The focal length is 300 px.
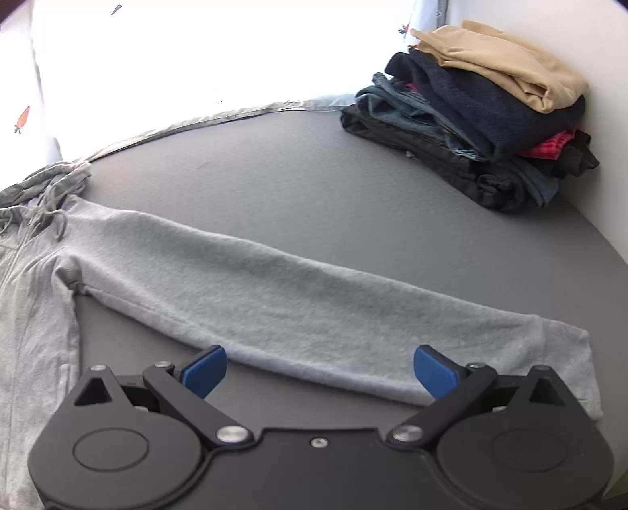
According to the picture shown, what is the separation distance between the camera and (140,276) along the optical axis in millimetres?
252

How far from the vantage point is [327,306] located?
235mm

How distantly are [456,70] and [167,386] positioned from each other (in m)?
0.468

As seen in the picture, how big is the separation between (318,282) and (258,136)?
13.86 inches

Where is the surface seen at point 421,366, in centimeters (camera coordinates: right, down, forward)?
(4.7, 4.8, 11.8)

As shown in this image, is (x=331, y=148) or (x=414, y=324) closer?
(x=414, y=324)

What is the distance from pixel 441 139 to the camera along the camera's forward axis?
15.31 inches

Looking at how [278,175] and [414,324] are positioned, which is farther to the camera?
[278,175]

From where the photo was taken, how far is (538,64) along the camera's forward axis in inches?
9.89

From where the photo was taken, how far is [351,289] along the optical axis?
0.768 feet

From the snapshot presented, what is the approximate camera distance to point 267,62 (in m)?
0.520

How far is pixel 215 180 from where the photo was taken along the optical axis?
0.381m

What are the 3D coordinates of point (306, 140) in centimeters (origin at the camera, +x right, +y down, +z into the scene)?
(-1.3, -19.1, 47.1)

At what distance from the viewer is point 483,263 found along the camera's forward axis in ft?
0.897

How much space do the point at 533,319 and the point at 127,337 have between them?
344mm

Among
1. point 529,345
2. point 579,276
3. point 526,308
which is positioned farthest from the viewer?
point 579,276

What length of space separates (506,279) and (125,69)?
689mm

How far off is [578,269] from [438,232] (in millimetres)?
209

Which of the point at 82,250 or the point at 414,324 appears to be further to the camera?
the point at 82,250

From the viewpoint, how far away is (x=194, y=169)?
1.335ft

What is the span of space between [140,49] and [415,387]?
65.4 cm

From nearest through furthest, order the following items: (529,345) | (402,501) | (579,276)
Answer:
(402,501), (529,345), (579,276)

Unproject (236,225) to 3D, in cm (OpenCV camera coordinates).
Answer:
(-8.3, -3.2, 31.1)
